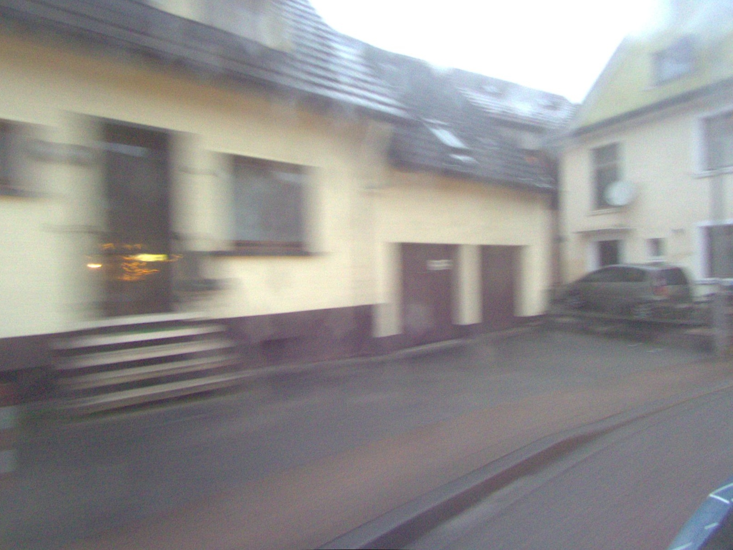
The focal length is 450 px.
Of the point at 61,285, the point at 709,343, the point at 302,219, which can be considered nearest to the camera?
the point at 61,285

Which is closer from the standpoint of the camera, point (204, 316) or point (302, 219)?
point (204, 316)

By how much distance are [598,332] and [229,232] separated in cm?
896

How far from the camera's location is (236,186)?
6682 mm

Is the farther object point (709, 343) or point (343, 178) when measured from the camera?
point (709, 343)

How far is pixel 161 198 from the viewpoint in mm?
5904

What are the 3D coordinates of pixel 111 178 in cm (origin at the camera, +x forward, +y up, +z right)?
(545, 113, -310)

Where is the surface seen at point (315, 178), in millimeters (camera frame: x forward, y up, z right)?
(7185, 1474, -810)

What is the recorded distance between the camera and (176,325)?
18.4ft

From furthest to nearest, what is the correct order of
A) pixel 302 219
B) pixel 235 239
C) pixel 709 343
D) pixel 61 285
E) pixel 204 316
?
1. pixel 709 343
2. pixel 302 219
3. pixel 235 239
4. pixel 204 316
5. pixel 61 285

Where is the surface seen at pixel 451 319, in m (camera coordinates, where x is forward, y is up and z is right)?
(9.71, -0.91, 1.80)

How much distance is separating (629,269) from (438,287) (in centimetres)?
765

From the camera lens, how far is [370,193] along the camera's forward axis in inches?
310

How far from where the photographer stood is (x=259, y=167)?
22.7 feet

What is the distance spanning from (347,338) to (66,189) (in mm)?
4414

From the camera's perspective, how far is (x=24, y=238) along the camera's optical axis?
15.5ft

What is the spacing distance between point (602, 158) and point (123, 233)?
17.1 meters

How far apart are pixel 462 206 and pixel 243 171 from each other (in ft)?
15.8

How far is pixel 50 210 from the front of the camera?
4.88 metres

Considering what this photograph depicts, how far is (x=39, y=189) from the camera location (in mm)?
4776

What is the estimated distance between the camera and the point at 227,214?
658cm

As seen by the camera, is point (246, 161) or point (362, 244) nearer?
point (246, 161)

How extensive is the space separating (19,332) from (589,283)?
1464 cm
